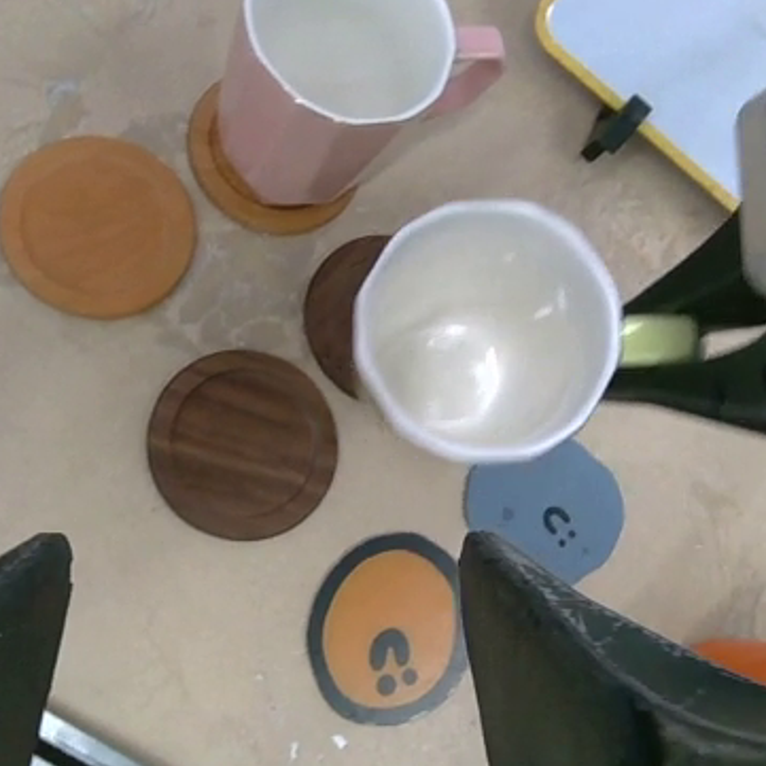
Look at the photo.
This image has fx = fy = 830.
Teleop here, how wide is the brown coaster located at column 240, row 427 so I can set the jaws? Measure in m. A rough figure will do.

~0.09 metres

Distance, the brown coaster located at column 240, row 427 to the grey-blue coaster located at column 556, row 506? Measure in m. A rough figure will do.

~0.17 metres

